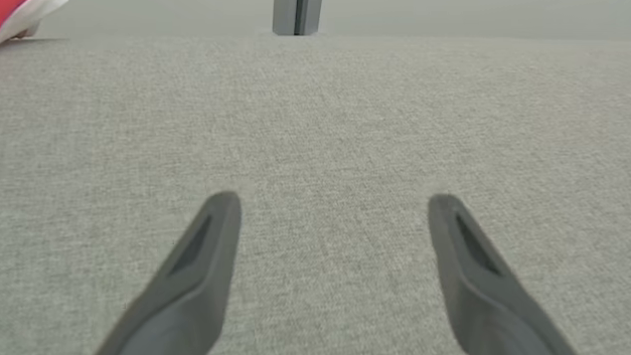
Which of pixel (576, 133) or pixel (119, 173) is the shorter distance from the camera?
Pixel (119, 173).
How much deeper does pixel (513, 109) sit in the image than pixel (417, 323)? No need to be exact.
5 inches.
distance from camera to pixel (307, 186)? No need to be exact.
8 inches.
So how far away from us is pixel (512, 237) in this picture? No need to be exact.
8 inches.
